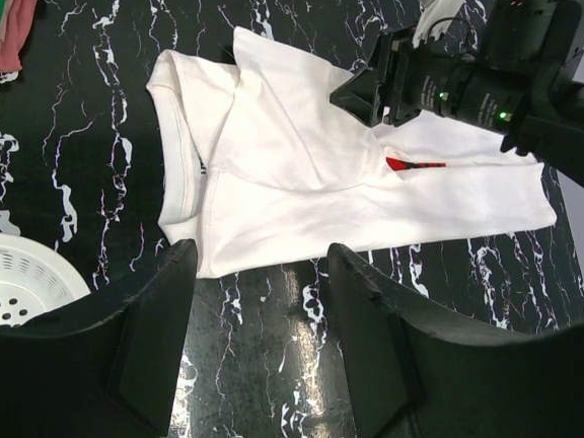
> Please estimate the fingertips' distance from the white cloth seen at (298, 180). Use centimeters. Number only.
31.8
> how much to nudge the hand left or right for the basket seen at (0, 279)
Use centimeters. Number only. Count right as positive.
-21.8
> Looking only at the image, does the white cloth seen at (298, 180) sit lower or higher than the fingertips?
higher
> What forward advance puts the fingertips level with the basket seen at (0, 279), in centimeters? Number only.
7.7
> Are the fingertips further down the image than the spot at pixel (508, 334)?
no
